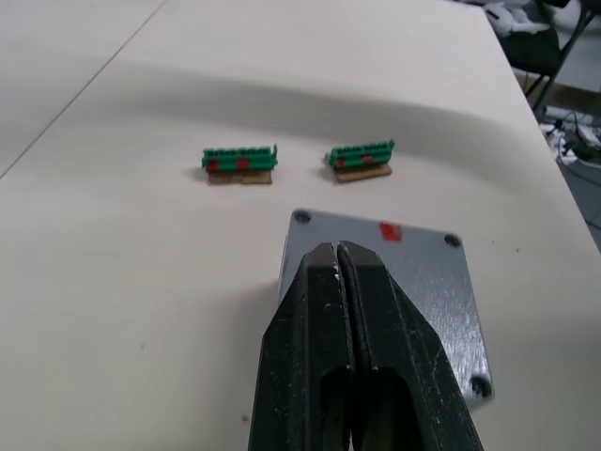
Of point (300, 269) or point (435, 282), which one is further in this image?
point (435, 282)

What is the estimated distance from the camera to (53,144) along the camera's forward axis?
0.221m

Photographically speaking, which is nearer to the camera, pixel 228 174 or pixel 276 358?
pixel 276 358

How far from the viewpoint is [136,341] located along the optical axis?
14.8cm

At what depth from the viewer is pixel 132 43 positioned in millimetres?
310

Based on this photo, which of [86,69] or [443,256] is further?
[86,69]

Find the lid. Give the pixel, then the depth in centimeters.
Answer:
(427, 291), 13.5 centimeters

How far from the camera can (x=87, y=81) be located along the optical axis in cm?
26.8

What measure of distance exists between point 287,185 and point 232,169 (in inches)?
1.37

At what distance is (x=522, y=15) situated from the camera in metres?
1.178

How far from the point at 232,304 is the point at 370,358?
0.374ft

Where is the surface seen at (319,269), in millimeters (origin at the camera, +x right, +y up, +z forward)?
(4, -9, 75)

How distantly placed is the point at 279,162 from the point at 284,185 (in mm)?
22

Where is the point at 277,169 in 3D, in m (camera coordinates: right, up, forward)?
(-0.015, 0.036, 0.236)

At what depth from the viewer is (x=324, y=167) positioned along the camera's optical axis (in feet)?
0.799

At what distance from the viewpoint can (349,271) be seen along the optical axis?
0.245 ft

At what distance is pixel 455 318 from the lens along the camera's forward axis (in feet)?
0.430

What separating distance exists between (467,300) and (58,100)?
0.916ft
